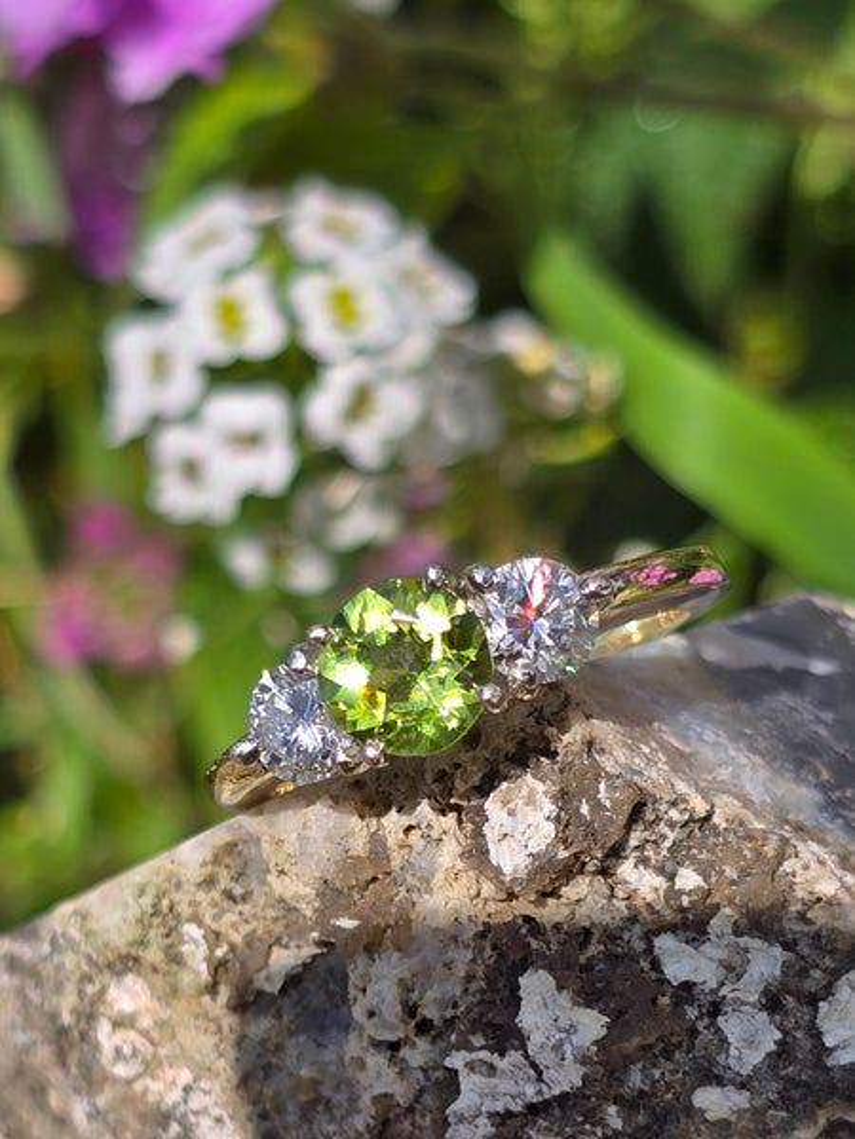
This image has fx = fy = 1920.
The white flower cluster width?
2.3 centimetres.
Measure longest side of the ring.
1.9 centimetres.
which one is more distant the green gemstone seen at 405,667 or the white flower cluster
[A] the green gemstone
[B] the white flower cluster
[B]
